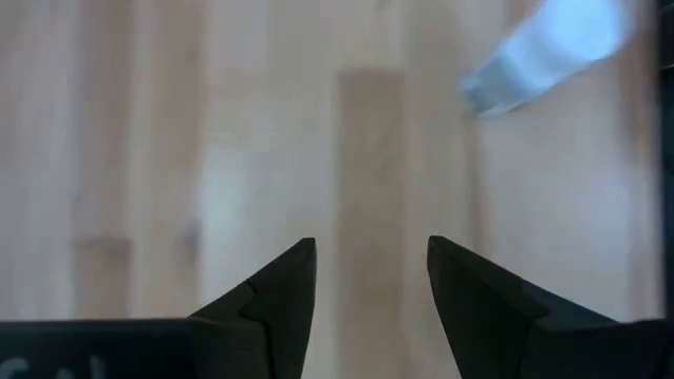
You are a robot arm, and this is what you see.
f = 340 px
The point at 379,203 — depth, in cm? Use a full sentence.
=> From the viewpoint of this photo, the point at 379,203 is 22.9 cm away.
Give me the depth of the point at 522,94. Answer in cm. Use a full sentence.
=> The distance between the lens and the point at 522,94 is 19.1 cm.
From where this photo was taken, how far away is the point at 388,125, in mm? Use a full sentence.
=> The estimated depth of the point at 388,125 from the camera is 233 mm.
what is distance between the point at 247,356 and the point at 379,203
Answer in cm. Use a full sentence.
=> Taking depth into account, the point at 247,356 and the point at 379,203 are 18.3 cm apart.
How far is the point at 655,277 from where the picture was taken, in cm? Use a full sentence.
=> From the lens, the point at 655,277 is about 23.8 cm away.
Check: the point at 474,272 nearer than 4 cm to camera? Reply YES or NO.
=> NO
